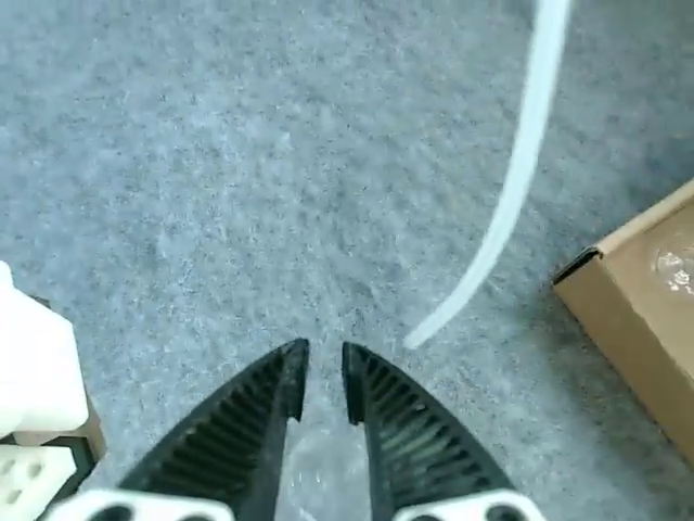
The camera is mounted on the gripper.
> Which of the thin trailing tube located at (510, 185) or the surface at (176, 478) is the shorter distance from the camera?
the surface at (176, 478)
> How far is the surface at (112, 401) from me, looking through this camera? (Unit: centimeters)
19.5 centimeters
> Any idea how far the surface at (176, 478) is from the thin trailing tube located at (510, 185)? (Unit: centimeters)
21.8 centimeters
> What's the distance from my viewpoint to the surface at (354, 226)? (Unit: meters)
0.237 meters
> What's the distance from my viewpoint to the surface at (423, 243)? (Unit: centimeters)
23.6 centimeters
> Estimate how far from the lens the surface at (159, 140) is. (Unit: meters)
0.243 meters
